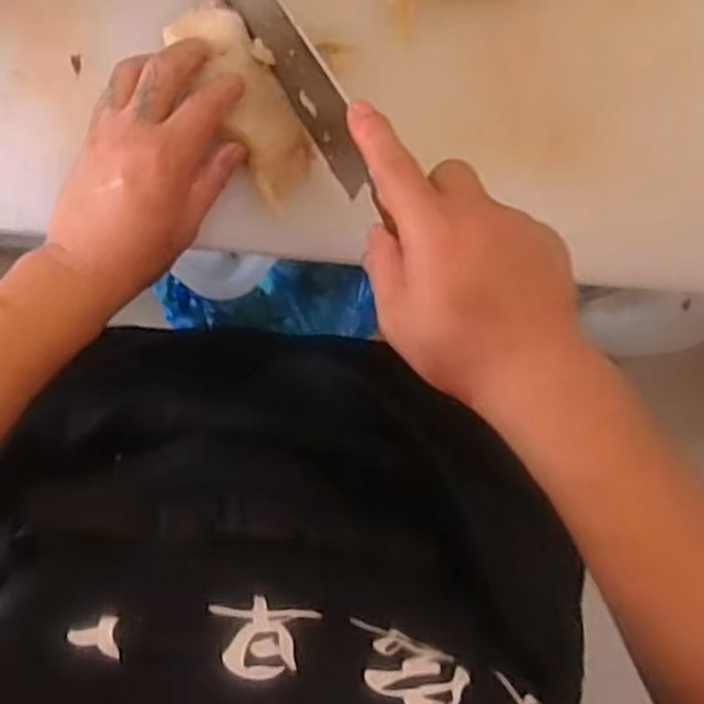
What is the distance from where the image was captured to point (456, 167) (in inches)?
17.48

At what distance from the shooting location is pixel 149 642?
0.920ft

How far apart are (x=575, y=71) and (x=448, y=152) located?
102 mm

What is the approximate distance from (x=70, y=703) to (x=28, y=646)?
2.6 centimetres

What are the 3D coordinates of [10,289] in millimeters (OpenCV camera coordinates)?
(-182, -34, 411)

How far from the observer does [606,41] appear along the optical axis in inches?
22.78

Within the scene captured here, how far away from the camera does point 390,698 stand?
289mm

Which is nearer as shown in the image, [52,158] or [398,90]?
[52,158]

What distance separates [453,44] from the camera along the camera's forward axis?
0.55 meters

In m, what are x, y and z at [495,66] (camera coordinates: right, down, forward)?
(0.088, -0.185, 0.559)

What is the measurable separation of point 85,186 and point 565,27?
335mm

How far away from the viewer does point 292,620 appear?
303 mm

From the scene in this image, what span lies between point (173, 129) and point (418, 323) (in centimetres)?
16.9

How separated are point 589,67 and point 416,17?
0.12 meters

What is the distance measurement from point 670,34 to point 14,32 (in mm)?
427

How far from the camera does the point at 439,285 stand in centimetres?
39.5

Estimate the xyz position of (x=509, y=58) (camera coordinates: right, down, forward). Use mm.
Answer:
(97, -191, 562)

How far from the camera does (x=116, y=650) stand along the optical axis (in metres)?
0.28

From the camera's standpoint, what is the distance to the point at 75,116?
1.613 feet
